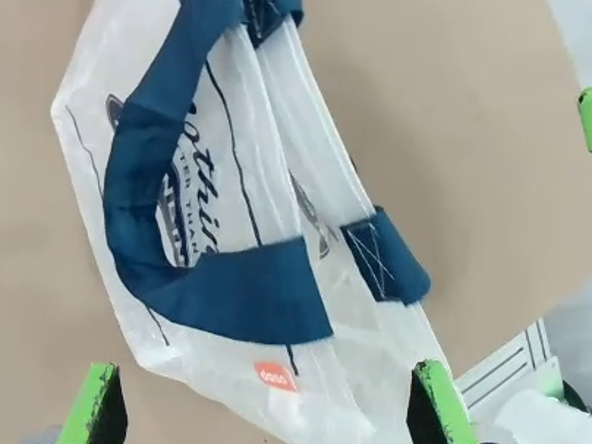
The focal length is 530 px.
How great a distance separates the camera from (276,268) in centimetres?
19.7

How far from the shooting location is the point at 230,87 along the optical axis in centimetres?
22.6

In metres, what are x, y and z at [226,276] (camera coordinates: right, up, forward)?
(-0.030, -0.024, 0.228)

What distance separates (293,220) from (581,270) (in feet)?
1.970

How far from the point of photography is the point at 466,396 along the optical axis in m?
0.756

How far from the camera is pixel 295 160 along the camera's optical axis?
0.219 metres

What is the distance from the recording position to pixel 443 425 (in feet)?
0.362

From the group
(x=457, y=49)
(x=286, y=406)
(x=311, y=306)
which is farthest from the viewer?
(x=457, y=49)

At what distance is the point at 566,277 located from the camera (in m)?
0.640

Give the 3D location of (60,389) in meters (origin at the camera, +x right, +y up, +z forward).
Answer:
(-0.203, -0.144, 0.410)

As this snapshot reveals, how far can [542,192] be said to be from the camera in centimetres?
62.9

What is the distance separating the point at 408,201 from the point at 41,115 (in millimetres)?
370

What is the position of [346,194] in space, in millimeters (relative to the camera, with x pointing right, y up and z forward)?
(20, 11, 211)

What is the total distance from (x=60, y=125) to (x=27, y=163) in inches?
1.74

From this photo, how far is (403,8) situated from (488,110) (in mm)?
160

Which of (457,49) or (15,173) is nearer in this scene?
(15,173)

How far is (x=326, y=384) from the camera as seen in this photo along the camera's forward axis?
221mm

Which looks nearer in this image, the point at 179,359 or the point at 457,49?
the point at 179,359

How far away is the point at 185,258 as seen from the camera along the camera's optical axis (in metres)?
0.330

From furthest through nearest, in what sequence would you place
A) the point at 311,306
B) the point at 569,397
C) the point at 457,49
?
the point at 569,397, the point at 457,49, the point at 311,306

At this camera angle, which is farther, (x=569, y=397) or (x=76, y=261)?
(x=569, y=397)

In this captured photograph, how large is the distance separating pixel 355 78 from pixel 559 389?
2.229 feet

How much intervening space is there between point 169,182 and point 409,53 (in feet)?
1.153
